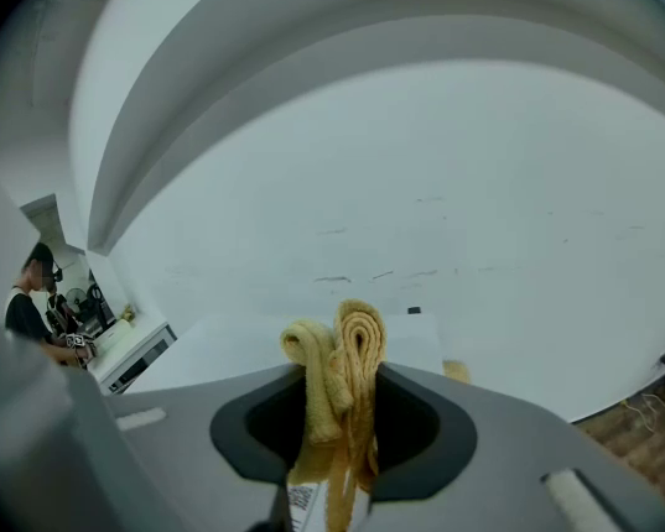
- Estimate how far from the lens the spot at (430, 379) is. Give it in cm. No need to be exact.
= 7
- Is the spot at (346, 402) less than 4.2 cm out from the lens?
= no
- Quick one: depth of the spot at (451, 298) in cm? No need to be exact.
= 31
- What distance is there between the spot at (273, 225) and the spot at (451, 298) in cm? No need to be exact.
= 39
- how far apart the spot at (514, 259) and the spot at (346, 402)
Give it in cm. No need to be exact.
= 36
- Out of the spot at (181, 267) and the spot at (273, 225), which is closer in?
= spot at (273, 225)
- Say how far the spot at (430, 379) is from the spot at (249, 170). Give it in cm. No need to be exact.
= 44
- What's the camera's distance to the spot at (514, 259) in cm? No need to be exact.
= 24
